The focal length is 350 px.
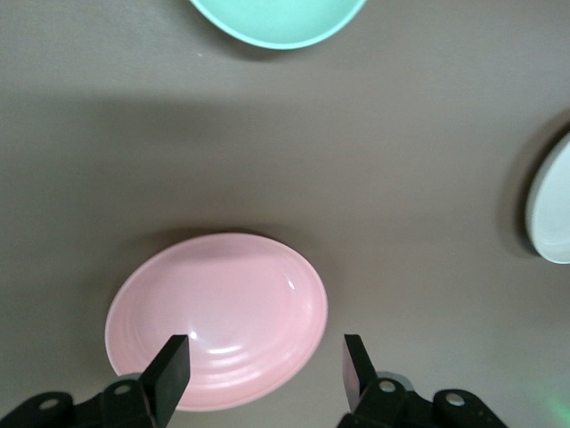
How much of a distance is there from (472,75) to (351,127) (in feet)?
0.428

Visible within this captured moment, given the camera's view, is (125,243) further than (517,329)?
No

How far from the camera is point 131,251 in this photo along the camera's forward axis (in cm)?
28.7

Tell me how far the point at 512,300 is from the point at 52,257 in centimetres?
54.7

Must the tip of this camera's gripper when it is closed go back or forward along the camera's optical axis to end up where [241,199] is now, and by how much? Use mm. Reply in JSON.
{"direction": "forward", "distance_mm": 135}

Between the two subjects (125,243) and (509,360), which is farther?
(509,360)

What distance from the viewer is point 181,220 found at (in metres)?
0.290

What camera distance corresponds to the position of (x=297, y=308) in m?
0.350

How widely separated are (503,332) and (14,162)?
605 mm

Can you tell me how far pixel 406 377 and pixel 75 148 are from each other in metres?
0.470

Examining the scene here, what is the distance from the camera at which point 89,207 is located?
0.866ft

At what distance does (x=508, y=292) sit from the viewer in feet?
1.535

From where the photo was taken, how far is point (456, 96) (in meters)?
0.325

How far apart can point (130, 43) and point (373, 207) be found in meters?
0.247

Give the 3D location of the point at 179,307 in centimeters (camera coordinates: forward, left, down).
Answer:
(31.7, 10.0, 8.2)

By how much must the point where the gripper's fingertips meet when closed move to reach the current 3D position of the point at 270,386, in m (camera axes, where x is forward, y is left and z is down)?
(0.199, 0.008, 0.116)

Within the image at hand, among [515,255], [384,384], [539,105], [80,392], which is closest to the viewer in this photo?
[384,384]

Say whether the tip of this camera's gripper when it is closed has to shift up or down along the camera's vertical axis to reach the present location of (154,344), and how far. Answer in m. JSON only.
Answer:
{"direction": "down", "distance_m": 0.056}

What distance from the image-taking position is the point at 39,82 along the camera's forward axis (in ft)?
0.739

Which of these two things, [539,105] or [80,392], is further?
[539,105]

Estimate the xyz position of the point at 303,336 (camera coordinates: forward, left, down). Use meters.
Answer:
(0.360, -0.016, 0.124)

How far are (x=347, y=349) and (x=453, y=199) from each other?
0.953 ft

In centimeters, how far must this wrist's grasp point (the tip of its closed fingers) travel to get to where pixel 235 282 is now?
16.4

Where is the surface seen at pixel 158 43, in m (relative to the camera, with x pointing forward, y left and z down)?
(0.237, 0.090, -0.121)

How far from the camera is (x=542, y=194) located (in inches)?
15.57

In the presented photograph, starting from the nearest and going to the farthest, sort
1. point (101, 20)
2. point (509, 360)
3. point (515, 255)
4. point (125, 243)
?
point (101, 20)
point (125, 243)
point (515, 255)
point (509, 360)

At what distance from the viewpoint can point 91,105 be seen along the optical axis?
0.239m
